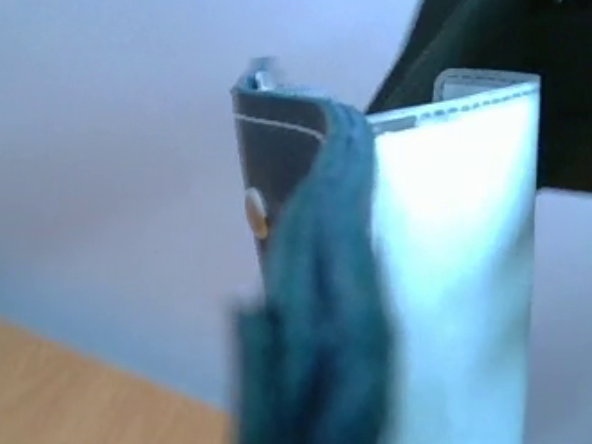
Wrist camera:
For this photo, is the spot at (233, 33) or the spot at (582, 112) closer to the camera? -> The spot at (582, 112)
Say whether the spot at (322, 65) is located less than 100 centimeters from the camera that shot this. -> Yes
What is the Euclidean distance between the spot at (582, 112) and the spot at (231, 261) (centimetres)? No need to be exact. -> Approx. 51 centimeters
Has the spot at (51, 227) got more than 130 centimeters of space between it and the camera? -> No
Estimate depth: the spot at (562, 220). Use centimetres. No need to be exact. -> Approx. 62 centimeters
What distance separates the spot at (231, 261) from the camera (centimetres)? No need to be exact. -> Approx. 66 centimeters
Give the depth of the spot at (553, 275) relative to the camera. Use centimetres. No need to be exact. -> Approx. 64 centimeters
